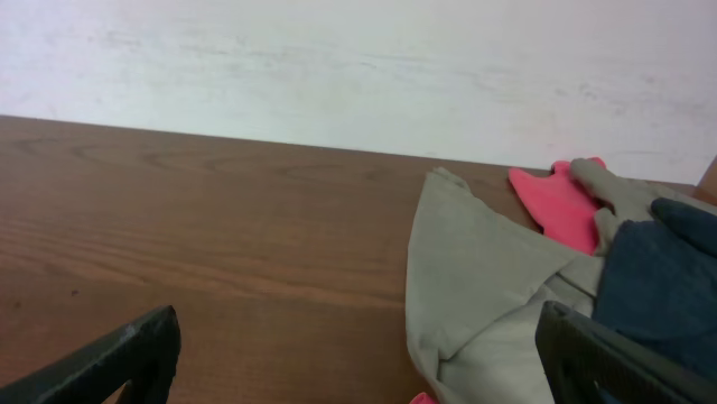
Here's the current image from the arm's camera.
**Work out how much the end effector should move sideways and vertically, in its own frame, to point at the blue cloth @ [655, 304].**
Right by 24.9 cm; down by 13.2 cm.

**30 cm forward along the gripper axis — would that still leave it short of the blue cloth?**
No.

